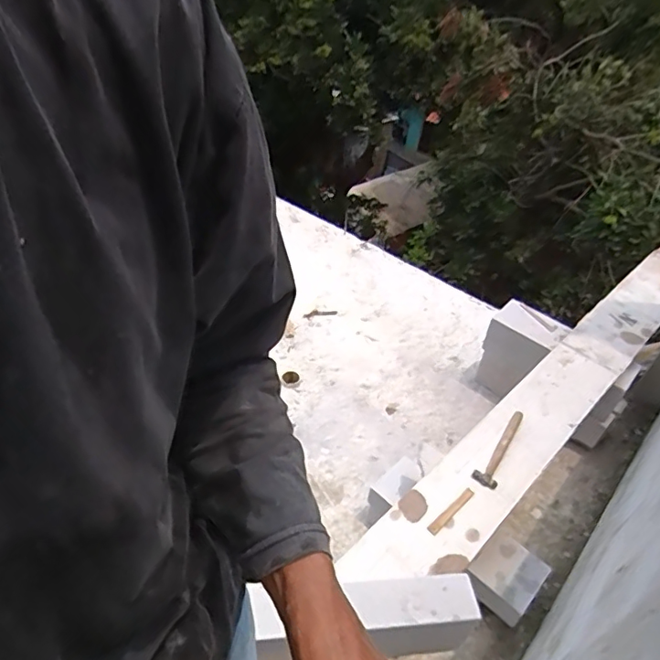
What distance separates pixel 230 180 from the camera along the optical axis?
26.4 cm

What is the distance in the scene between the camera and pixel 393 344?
8.748 feet

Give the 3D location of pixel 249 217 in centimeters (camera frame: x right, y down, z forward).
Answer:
(-4.3, -6.0, 27.8)

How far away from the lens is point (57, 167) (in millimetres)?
188

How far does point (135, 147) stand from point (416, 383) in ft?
7.726

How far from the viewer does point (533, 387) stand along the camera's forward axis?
5.936ft

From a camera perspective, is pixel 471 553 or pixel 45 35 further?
pixel 471 553

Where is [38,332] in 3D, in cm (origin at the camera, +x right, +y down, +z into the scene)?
(-11.0, 0.1, 19.9)

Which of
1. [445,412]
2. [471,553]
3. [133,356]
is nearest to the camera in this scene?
[133,356]

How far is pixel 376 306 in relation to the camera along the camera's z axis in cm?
283.5

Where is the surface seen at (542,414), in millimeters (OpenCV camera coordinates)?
(718, 286, 1781)

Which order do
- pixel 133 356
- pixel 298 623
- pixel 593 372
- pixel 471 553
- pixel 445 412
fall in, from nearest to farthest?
pixel 133 356, pixel 298 623, pixel 471 553, pixel 593 372, pixel 445 412

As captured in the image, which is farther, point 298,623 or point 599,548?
point 599,548

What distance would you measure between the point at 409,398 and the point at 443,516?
3.120 feet

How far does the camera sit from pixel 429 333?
107.61 inches

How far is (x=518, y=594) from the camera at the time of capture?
62.13 inches

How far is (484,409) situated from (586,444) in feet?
1.432

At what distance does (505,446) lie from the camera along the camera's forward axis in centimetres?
166.3

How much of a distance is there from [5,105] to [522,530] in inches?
83.38

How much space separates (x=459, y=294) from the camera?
289.4 cm

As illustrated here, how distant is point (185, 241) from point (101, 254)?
5.3cm

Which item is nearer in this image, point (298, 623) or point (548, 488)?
point (298, 623)

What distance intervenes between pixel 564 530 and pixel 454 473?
2.193 feet
